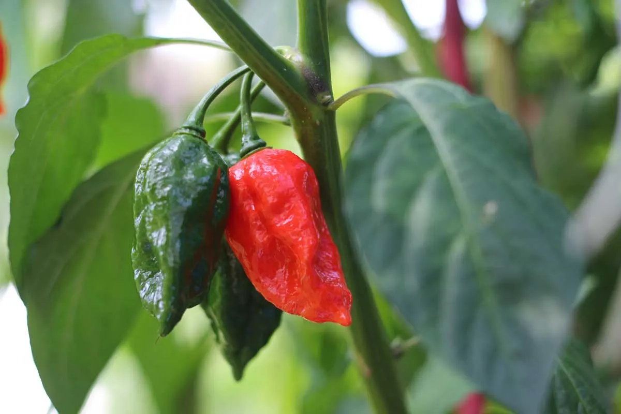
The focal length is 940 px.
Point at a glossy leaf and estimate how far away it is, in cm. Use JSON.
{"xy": [59, 137], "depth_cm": 32.7}
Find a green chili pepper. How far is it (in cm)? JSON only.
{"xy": [180, 218], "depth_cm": 26.4}
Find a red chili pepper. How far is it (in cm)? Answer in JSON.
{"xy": [286, 236], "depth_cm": 27.5}
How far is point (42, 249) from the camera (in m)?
0.33
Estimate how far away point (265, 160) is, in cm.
27.8
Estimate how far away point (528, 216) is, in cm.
23.7
